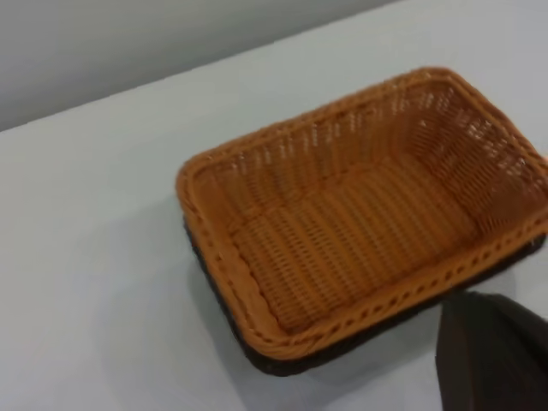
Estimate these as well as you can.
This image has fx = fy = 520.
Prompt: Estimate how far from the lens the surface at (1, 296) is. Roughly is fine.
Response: Depth: 56 centimeters.

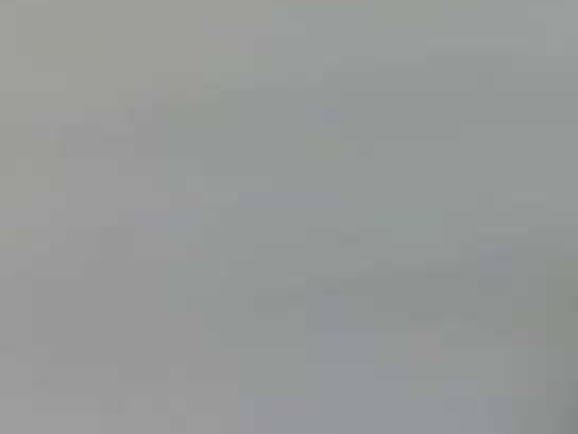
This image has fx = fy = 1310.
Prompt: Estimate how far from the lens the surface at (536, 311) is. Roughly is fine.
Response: Depth: 53 centimeters.

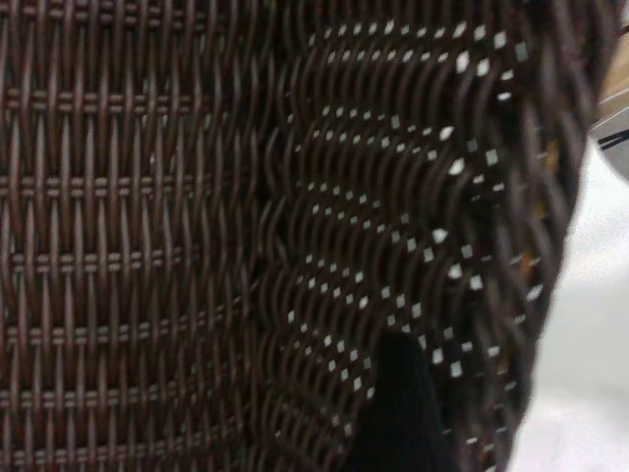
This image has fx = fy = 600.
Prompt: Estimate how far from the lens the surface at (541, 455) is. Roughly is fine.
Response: Depth: 27 centimeters.

